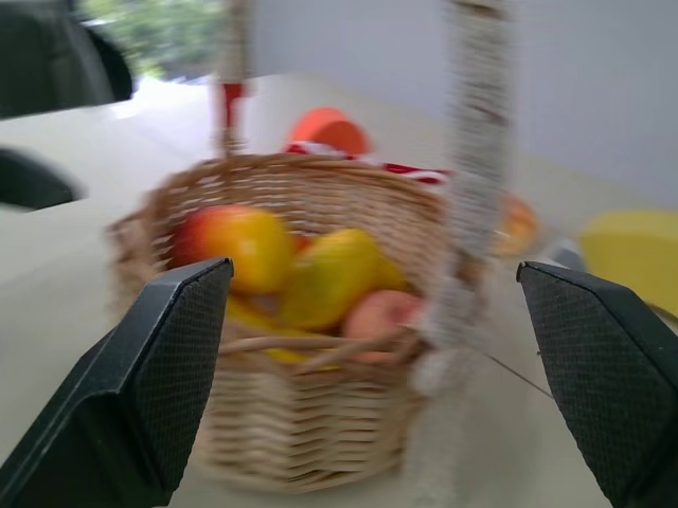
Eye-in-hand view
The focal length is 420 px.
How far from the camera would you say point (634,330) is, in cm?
6.6 cm
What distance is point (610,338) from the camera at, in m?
0.068 m
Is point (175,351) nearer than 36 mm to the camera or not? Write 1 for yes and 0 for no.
0
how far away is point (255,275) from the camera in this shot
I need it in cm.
21.9 cm
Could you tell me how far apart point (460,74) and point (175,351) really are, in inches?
4.0 in
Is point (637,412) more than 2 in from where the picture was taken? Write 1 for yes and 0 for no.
1
